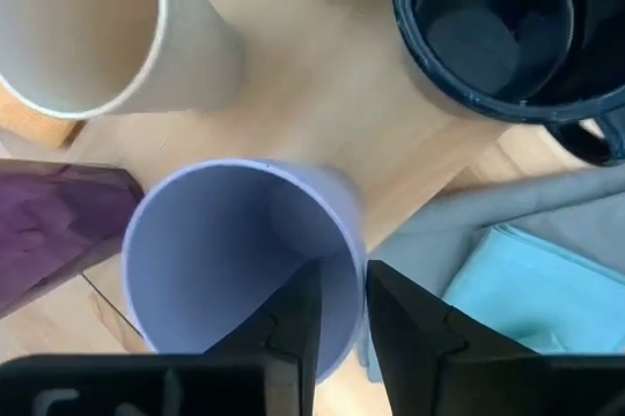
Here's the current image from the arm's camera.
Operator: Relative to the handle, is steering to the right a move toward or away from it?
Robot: Toward.
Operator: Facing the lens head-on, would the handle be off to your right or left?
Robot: Left.
